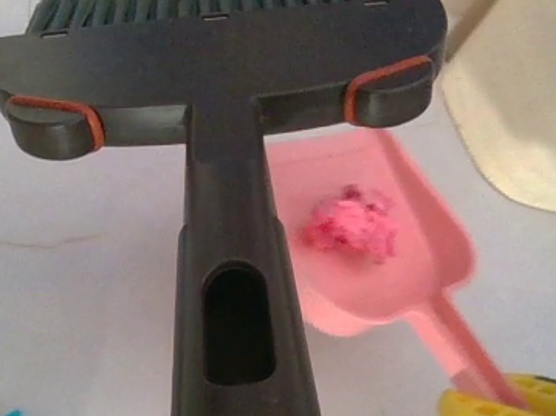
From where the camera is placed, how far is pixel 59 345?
0.326 metres

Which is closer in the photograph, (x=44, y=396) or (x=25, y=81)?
(x=25, y=81)

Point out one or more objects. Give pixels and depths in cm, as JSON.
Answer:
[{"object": "crumpled pink paper scrap", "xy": [350, 226], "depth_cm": 33.0}, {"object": "dark brush", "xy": [220, 44], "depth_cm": 18.7}, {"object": "pink dustpan", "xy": [423, 245], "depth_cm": 37.9}]

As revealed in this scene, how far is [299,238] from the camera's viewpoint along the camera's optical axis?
1.095ft

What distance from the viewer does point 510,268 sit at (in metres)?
0.566

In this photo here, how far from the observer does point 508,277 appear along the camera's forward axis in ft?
1.829

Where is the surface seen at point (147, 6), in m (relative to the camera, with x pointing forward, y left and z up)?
(0.214, 0.045, 0.070)

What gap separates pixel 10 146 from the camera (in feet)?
1.263

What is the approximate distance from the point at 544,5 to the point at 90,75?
506 millimetres

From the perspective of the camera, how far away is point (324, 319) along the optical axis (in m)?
0.304

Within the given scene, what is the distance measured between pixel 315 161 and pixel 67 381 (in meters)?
0.189

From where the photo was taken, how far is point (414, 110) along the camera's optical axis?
176 millimetres

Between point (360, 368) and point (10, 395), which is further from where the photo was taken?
point (360, 368)

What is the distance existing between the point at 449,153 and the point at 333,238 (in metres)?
0.336

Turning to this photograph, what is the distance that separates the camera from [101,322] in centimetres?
34.6

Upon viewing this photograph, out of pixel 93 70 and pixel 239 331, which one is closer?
pixel 239 331

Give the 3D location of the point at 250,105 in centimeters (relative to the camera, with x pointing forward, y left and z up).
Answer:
(16.2, 0.7, 2.7)

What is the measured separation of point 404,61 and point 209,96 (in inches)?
2.26
